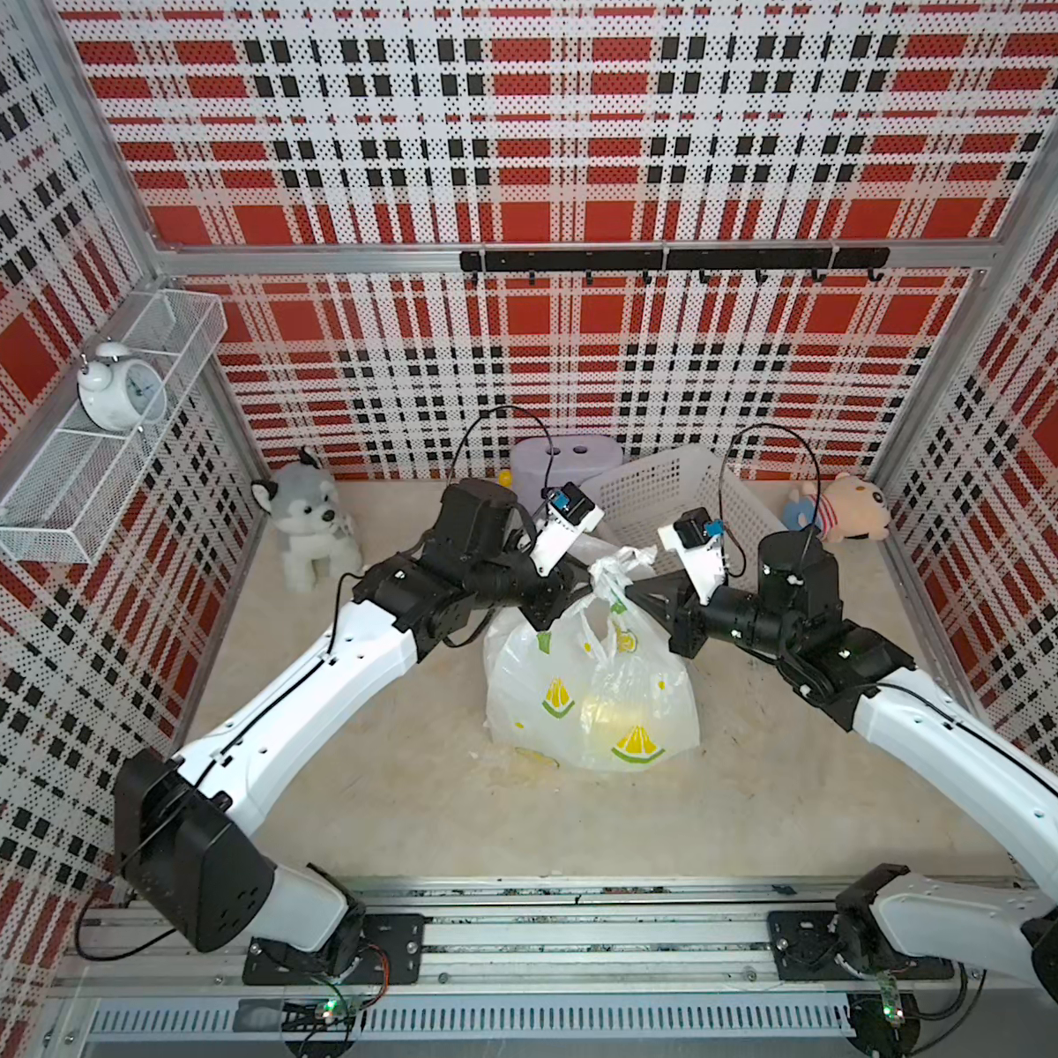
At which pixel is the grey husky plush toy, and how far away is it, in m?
(319, 537), 1.014 m
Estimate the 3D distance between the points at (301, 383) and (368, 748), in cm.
61.6
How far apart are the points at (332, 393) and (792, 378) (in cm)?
79.6
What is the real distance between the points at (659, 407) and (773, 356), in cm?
20.8
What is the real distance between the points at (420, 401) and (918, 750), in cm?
92.3
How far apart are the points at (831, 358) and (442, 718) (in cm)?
85.5
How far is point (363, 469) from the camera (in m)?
1.26
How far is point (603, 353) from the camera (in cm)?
107.4
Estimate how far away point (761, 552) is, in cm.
59.4
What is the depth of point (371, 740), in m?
0.92
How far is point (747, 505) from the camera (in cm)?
108.0
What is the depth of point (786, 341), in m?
1.05
